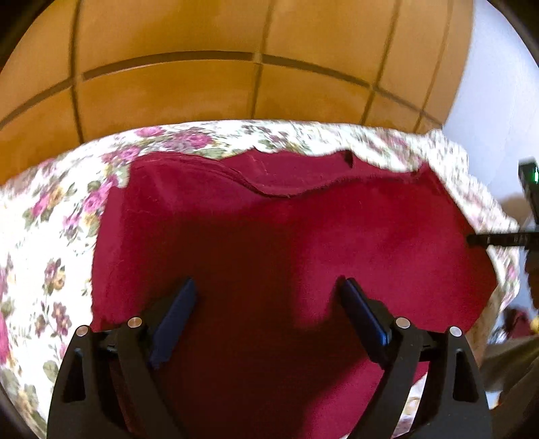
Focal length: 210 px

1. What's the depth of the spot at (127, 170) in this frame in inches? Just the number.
7.8
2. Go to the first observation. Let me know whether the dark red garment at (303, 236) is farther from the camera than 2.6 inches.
Yes.
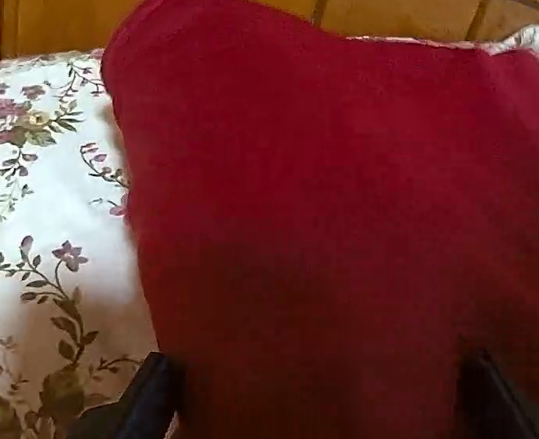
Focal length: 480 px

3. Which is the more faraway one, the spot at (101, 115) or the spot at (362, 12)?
spot at (362, 12)
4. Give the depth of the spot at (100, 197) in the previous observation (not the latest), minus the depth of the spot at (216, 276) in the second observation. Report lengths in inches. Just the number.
1.6
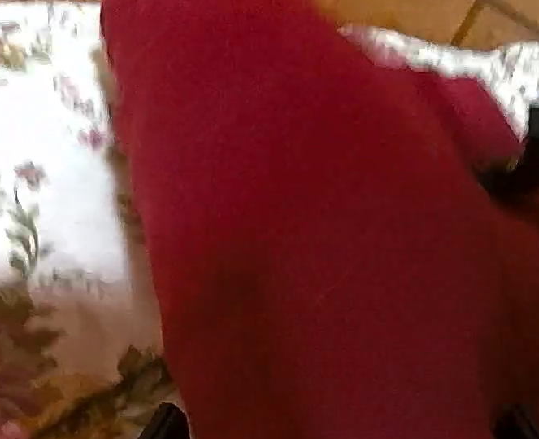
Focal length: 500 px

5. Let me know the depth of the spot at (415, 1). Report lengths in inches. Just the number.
28.1
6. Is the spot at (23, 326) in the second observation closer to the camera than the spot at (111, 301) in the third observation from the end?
No.
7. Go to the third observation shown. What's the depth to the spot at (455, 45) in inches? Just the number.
33.6
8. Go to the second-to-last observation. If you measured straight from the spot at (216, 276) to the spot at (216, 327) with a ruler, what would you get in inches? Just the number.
0.5
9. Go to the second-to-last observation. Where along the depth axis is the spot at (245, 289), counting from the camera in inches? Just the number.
4.8
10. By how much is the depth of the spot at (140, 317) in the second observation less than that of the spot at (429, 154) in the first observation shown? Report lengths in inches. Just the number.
15.0
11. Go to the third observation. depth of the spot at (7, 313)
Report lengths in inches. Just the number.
5.4
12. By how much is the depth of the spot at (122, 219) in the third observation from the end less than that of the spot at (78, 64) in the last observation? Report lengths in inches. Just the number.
5.8
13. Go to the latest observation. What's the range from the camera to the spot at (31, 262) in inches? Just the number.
6.1
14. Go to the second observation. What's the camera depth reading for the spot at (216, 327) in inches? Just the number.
4.7
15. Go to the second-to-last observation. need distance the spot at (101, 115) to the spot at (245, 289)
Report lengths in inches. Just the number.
8.5
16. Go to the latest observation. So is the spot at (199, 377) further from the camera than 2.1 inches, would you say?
Yes.
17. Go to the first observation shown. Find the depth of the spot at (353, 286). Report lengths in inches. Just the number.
4.0
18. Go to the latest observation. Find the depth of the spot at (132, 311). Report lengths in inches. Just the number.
6.0
